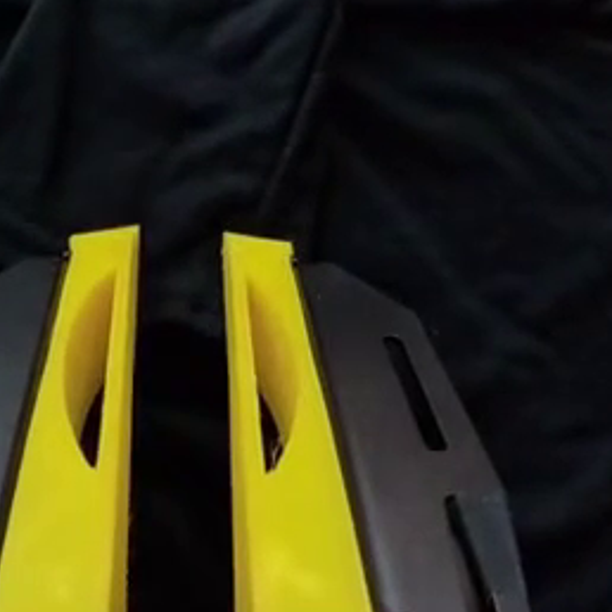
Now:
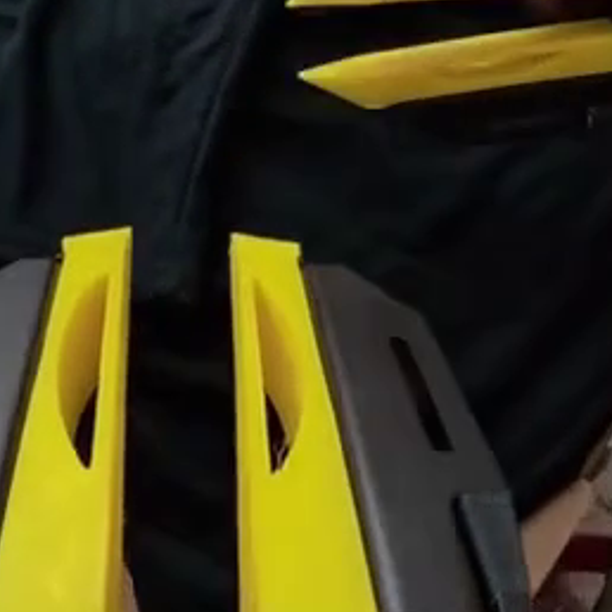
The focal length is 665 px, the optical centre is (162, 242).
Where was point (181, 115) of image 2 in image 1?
[285, 105]
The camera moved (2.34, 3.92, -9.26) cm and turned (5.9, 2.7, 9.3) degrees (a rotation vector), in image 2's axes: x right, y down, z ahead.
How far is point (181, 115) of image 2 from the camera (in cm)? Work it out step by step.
In image 1: (285, 105)
Lens distortion: small
Without the rotation = (285, 105) rotated by (-5.9, -2.7, -9.3) degrees = (234, 161)
Parallax in x = 234 − 181 = 53 px
Pixels from centre = 234 − 162 = 72 px
Depth = (focal length × move right − pixels from centre × move ahead) ÷ parallax = (665 × 2.34 − 72 × (-9.26)) ÷ 53 = (1556.1 − (-666.72)) ÷ 53 = 2222.82 ÷ 53 = 41.9 cm
